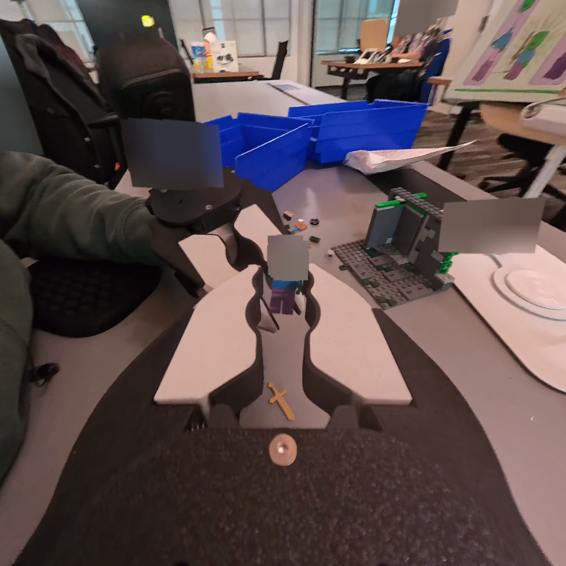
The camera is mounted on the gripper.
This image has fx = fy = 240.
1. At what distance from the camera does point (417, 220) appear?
Point (417, 220) sits about 11.6 inches away.
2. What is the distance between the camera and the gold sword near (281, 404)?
It's about 7.9 inches away.
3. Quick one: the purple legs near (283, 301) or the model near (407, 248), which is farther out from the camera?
The model.
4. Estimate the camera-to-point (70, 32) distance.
Looks like 168.9 inches.
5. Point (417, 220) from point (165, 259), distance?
It's about 11.3 inches.
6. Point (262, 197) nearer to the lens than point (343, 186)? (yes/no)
yes
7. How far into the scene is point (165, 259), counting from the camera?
I'd say 6.5 inches.
